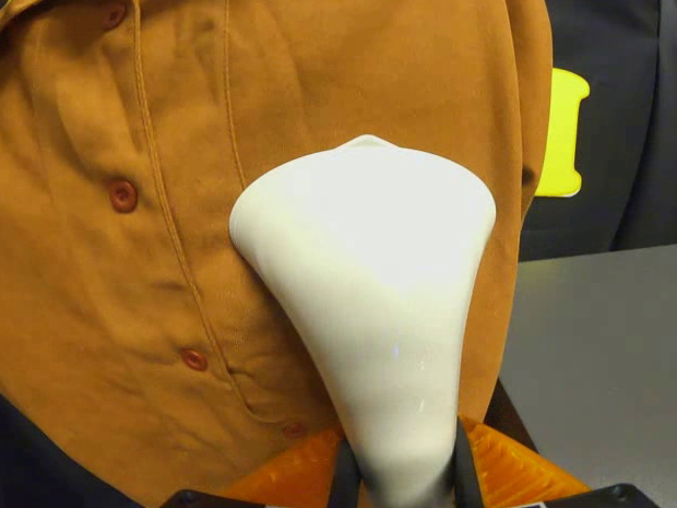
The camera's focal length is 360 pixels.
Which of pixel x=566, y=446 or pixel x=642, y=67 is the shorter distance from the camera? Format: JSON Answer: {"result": "pixel x=566, y=446"}
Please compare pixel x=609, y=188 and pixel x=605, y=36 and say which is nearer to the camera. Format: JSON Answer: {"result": "pixel x=605, y=36"}
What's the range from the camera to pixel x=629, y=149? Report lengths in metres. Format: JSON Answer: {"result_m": 0.657}
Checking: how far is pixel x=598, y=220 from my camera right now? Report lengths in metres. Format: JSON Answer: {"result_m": 0.759}
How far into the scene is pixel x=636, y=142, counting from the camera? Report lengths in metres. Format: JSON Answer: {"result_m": 0.647}
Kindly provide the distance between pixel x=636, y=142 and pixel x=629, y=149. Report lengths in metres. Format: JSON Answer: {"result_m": 0.035}
